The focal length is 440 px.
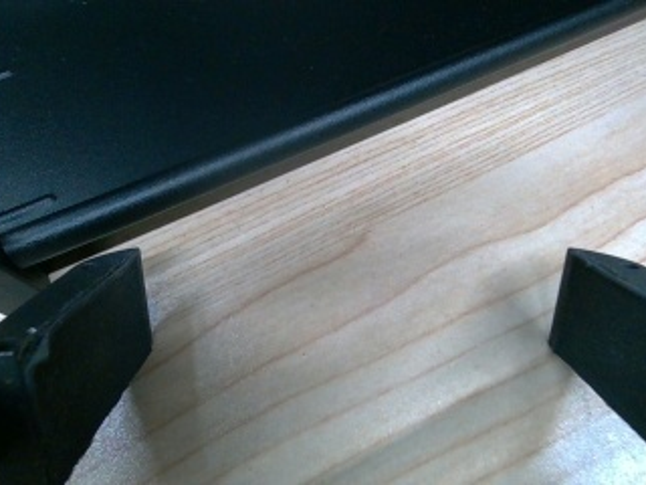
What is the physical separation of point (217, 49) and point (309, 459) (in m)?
0.128

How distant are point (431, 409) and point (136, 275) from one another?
7.8 centimetres

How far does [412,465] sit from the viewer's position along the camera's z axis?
0.351 ft

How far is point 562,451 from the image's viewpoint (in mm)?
108

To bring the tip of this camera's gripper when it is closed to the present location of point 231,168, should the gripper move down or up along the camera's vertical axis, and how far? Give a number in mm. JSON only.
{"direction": "up", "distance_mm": 29}

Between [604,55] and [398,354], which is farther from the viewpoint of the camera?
[604,55]

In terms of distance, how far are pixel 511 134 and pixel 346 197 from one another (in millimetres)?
60

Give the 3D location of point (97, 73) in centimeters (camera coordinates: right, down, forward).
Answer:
(-7.4, -5.5, 13.9)

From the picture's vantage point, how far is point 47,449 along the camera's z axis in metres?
0.060

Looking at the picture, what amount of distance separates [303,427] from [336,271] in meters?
0.041

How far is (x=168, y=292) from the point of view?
122mm

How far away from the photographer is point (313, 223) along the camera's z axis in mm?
130

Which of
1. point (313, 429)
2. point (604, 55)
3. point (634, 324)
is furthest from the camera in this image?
point (604, 55)

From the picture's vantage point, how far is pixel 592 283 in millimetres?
81

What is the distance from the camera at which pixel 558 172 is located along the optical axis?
139 mm

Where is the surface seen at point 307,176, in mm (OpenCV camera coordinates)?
(-5, -20, 137)

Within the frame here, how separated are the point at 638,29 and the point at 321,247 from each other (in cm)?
14.8

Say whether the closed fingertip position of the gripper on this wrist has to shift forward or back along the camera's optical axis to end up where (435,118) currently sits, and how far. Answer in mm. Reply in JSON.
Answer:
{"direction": "forward", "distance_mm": 34}

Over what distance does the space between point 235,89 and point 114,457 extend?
10.6 cm

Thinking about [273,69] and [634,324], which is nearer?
[634,324]

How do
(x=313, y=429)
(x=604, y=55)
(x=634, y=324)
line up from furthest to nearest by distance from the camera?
(x=604, y=55) → (x=313, y=429) → (x=634, y=324)

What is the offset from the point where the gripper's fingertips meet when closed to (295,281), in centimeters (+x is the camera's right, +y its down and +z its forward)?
(-1.3, 0.3, 1.0)

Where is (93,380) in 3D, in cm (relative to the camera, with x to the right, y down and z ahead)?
(-3.8, 2.3, 7.1)

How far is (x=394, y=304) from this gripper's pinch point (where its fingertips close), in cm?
1.9

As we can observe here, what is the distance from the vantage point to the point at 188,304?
4.76 inches

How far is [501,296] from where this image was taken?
12.3 centimetres
